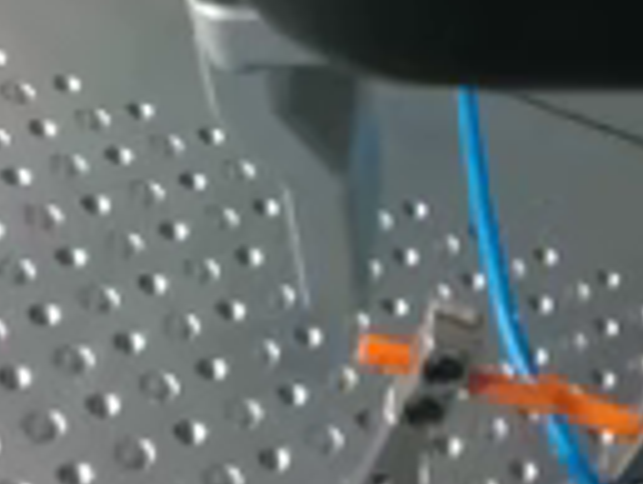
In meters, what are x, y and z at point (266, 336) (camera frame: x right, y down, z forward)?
(-0.013, 0.023, 0.377)

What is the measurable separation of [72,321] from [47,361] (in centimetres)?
1.3

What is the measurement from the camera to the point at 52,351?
0.356m

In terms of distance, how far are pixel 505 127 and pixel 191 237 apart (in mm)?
119

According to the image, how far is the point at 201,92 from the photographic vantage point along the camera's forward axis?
0.433 meters

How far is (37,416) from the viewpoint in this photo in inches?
13.60

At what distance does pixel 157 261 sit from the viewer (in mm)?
384

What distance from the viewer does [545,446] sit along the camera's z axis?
0.376 meters

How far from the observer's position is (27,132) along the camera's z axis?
15.86 inches

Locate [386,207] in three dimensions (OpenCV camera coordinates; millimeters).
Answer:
(18, -10, 422)

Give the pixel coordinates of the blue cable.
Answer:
(485, 232)

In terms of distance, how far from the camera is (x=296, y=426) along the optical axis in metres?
0.361

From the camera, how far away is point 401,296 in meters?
0.400
